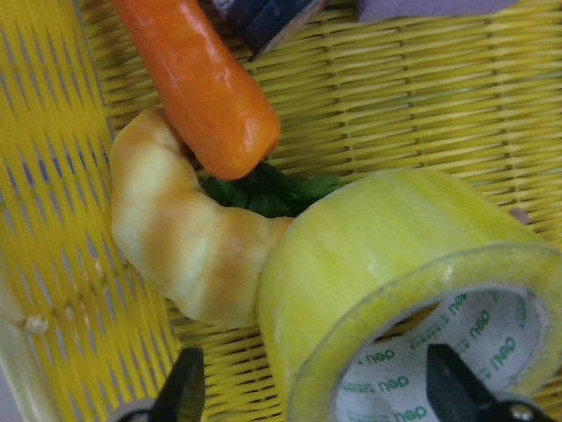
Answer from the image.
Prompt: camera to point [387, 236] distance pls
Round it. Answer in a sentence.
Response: Point [387, 236] appears at a camera distance of 0.13 meters.

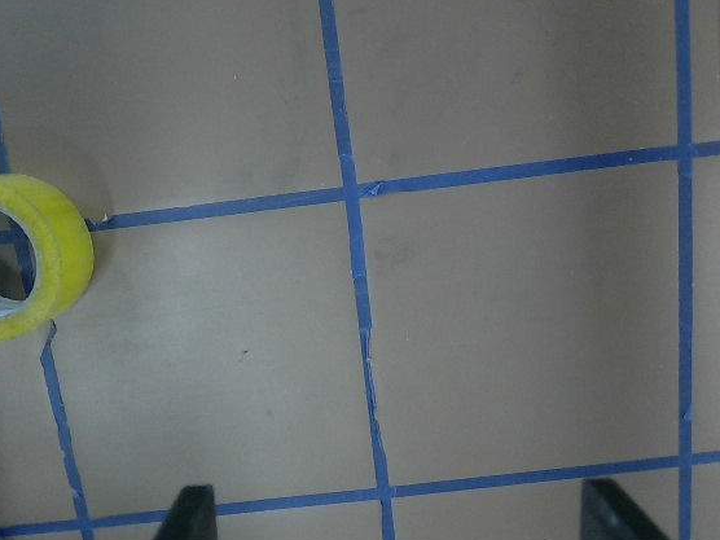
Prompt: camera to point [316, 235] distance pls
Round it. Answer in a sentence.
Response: Point [316, 235] appears at a camera distance of 0.44 meters.

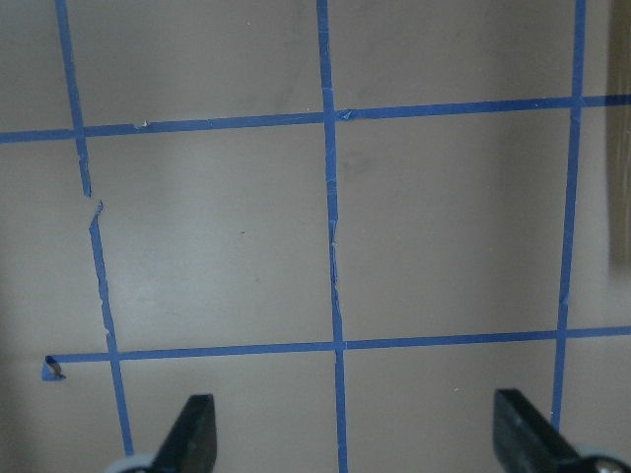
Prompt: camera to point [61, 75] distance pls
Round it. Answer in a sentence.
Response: Point [61, 75] appears at a camera distance of 0.43 meters.

